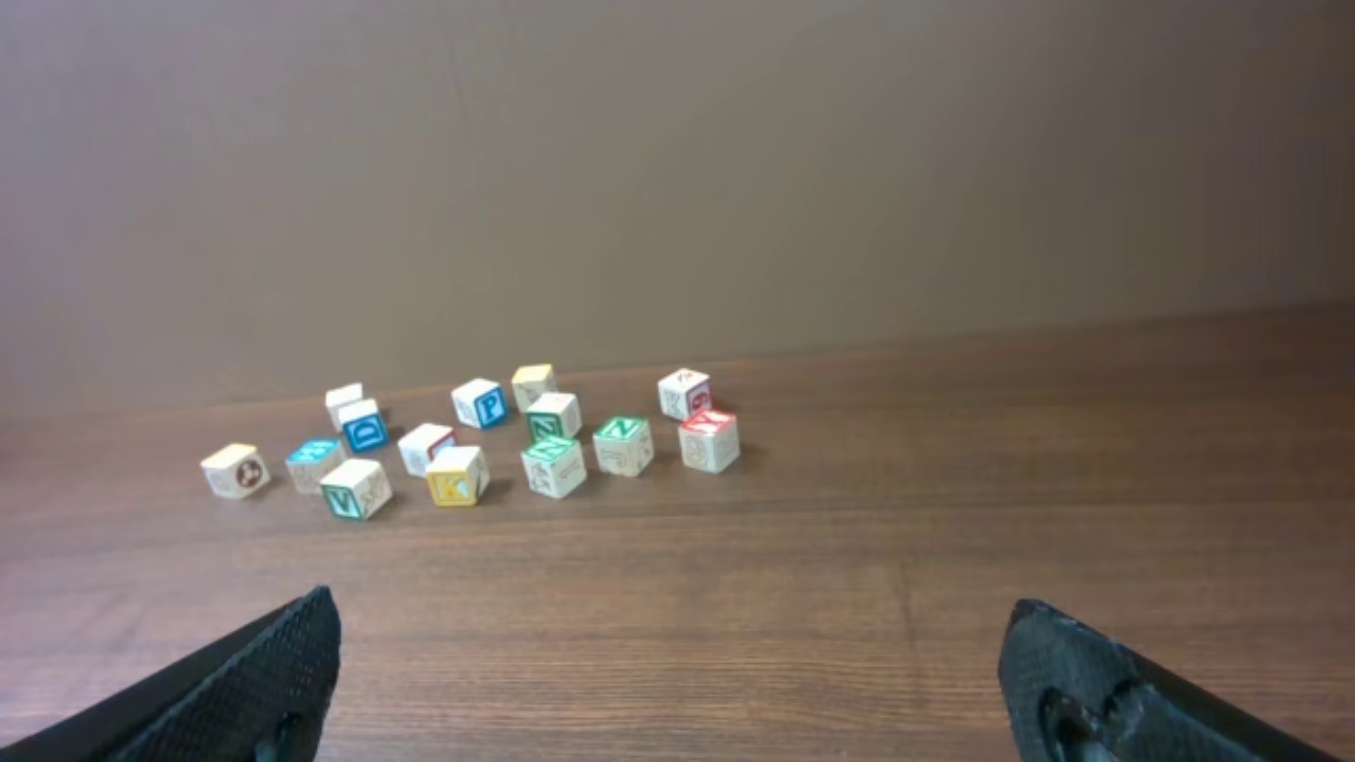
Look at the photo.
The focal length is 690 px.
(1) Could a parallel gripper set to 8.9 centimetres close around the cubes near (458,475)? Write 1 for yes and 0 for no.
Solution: 1
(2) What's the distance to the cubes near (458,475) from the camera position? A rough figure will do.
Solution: Its depth is about 18 inches.
